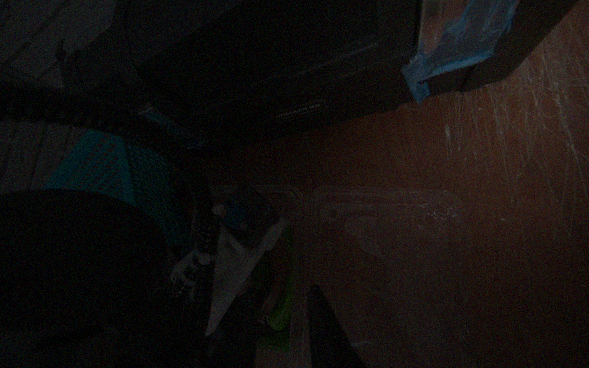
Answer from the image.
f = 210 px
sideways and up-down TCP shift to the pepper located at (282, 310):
0.7 cm left; 12.3 cm down
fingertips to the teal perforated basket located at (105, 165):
38.8 cm
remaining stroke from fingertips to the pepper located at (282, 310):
7.7 cm
